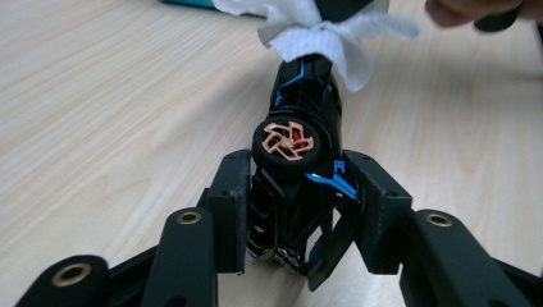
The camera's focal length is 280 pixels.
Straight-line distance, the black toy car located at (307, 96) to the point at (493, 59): 0.261 m.
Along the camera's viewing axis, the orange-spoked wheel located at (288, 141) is 0.085 m out.
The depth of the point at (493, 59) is 0.261 m.
